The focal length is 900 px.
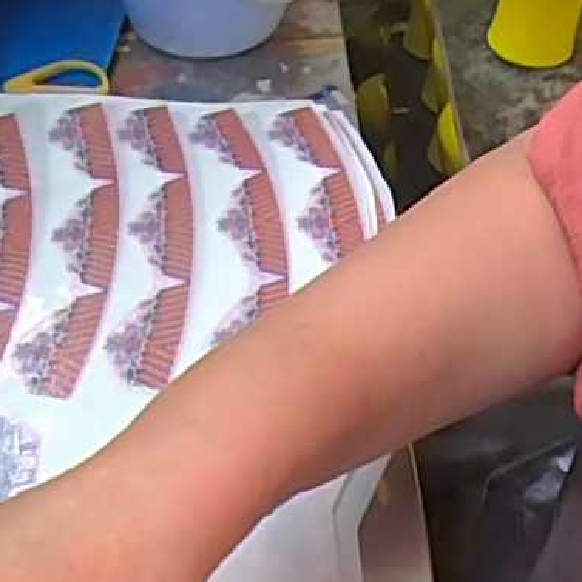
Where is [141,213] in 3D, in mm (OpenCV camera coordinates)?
(-83, -43, 493)

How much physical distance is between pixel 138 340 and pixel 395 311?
0.543ft

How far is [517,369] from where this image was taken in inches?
13.45

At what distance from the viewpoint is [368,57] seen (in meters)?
1.431

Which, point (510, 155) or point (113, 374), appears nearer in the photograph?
point (510, 155)

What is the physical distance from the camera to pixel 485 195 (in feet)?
1.128

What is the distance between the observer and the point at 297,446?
266mm

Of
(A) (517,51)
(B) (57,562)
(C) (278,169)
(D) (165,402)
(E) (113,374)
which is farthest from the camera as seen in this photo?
(A) (517,51)

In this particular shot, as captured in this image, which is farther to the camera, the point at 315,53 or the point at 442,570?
the point at 315,53

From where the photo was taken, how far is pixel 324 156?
0.535 metres

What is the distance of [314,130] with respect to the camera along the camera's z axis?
1.810 feet

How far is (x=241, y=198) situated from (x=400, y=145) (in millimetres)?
658

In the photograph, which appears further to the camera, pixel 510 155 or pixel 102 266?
pixel 102 266

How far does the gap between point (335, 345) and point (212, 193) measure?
234 millimetres

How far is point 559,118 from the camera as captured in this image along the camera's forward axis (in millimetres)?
339

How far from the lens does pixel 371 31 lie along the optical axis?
139.3 cm

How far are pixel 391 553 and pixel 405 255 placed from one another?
0.439 ft

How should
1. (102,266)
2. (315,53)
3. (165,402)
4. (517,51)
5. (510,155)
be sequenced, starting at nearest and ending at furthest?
(165,402) < (510,155) < (102,266) < (315,53) < (517,51)

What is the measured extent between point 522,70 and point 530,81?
0.012m

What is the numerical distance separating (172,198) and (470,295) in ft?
0.765

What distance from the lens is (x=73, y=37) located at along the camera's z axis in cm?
65.7

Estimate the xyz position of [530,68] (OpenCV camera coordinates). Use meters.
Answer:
(0.197, -0.183, 0.732)

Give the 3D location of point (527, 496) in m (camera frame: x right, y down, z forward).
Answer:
(0.108, 0.094, 0.421)
